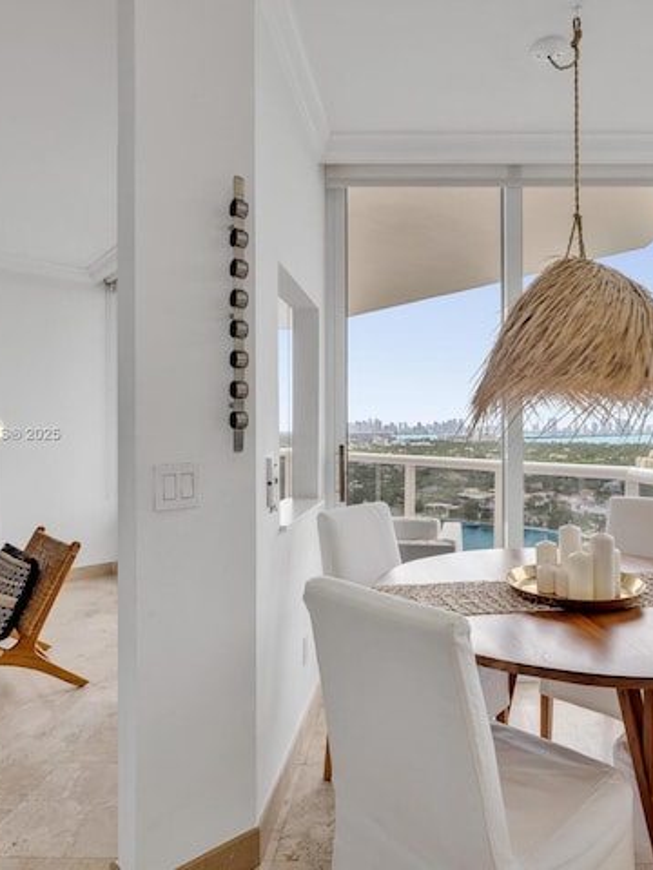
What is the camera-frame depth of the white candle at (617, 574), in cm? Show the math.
Opposite edges: (616, 547), (617, 598)
True span parallel to the image plane ~ 13.7 cm
Span in the image = sqrt((617 - 616)**2 + (598 - 547)**2) = 51 px
Focal length ~ 620 px
Distance = focal length * true span / span in the image = 620 * 13.7 / 51 = 166.5 cm
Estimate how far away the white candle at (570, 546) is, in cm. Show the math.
Opposite edges: (564, 524), (564, 563)
True span parallel to the image plane ~ 11.9 cm
Span in the image = 563 - 524 = 39 px
Distance = focal length * true span / span in the image = 620 * 11.9 / 39 = 189.2 cm
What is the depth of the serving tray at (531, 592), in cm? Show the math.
Opposite edges: (506, 583), (645, 594)
True span parallel to the image plane ~ 38.1 cm
Span in the image = sqrt((645 - 506)**2 + (594 - 583)**2) = 139 px
Distance = focal length * true span / span in the image = 620 * 38.1 / 139 = 169.9 cm
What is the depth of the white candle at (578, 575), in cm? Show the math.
Opposite edges: (579, 550), (580, 600)
True span parallel to the image plane ~ 13.5 cm
Span in the image = sqrt((580 - 579)**2 + (600 - 550)**2) = 50 px
Distance = focal length * true span / span in the image = 620 * 13.5 / 50 = 167.4 cm
